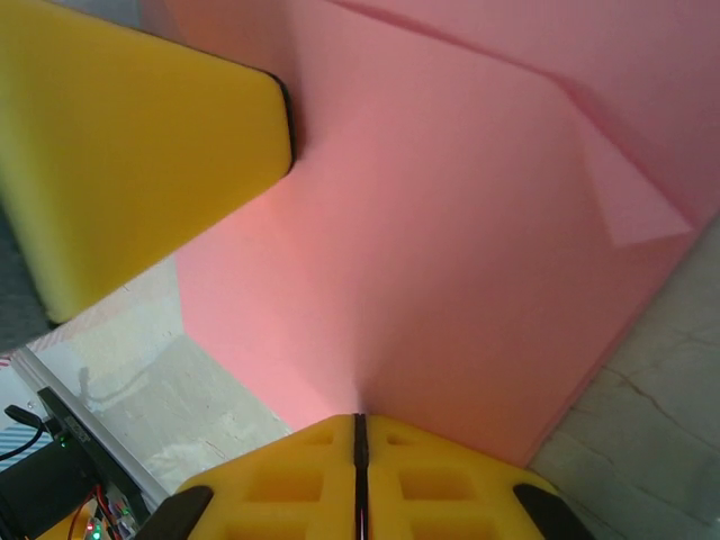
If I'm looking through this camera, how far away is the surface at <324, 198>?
0.074 metres.
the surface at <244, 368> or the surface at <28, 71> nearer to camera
The surface at <28, 71>.
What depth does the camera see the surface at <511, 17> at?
0.046 metres.
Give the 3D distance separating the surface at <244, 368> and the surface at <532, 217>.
0.092 metres.
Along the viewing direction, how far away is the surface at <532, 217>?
0.053 metres.
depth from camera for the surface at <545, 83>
0.046 metres.
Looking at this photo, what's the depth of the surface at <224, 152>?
0.060 metres.
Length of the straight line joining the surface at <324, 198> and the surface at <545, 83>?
0.038 metres.
